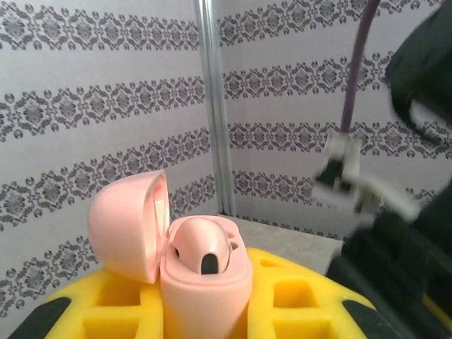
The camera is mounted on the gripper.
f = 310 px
If a robot mixed up left and right and fetched what it thought was the right one of the lid at (128, 221) and the pale pink earbud at (202, 244) in this image, which would it bring, the pale pink earbud at (202, 244) or the lid at (128, 221)? the lid
If I'm facing the camera, should I look to my left or right of the pale pink earbud at (202, 244) to find the lid at (128, 221)? right
Moving sideways at a steady speed, the pink charging case at (133, 240) would exit the picture quickest by heading which way, left or right? left
